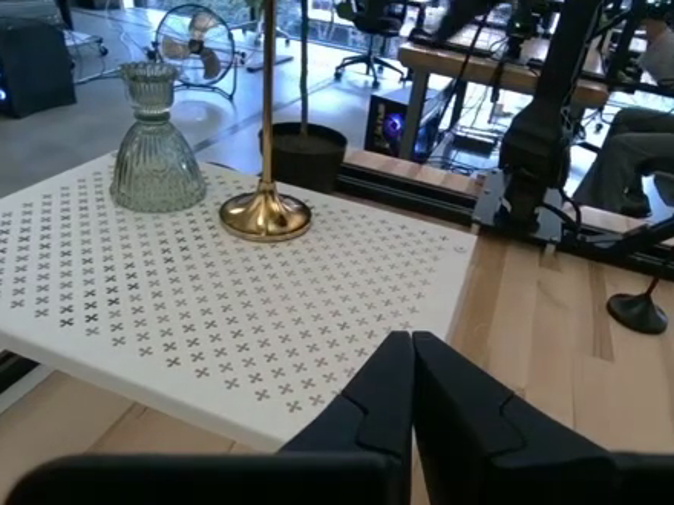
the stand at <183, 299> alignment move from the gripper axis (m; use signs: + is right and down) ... (-0.116, 0.056)
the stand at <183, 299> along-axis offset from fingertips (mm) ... 164
